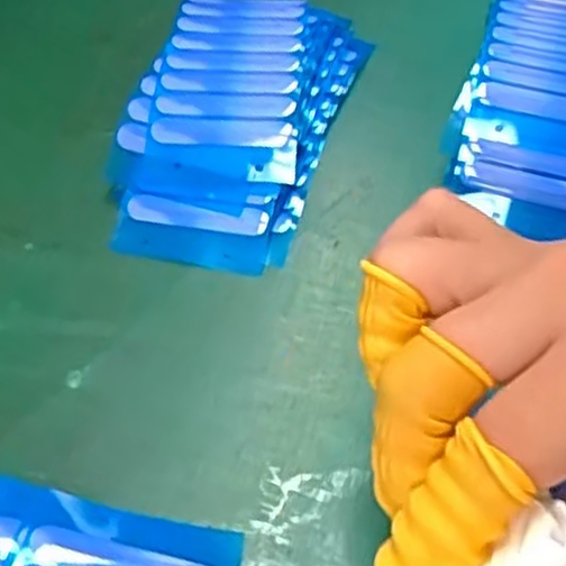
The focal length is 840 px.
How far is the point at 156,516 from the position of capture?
243mm

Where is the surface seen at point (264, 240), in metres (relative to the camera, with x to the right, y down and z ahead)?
(-0.007, -0.015, 0.299)

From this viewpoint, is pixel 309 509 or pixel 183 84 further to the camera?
pixel 183 84

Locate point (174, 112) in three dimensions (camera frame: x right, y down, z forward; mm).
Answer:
(-40, -63, 303)

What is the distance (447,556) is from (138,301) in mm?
144

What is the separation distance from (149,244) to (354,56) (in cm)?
12.8

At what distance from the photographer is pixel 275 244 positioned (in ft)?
0.984

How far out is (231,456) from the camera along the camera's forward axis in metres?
0.255

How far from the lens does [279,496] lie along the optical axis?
0.812 feet

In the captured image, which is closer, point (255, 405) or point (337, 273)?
point (255, 405)

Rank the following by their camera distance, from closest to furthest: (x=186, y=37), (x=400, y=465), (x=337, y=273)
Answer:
1. (x=400, y=465)
2. (x=337, y=273)
3. (x=186, y=37)

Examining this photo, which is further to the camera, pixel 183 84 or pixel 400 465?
pixel 183 84

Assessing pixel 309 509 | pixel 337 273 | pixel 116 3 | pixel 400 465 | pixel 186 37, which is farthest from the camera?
pixel 116 3

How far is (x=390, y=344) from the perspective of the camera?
0.203m

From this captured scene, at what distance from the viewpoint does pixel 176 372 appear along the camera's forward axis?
271mm

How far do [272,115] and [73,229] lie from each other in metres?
0.084

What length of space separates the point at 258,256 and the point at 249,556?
102 mm

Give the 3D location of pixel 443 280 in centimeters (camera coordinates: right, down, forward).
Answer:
(3.8, -0.1, 20.3)

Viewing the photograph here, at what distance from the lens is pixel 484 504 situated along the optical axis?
177mm

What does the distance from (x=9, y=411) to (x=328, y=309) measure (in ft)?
0.350

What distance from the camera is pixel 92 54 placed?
0.371m

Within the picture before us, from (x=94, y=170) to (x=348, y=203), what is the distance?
0.099 meters

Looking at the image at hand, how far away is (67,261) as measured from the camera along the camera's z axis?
0.297 meters
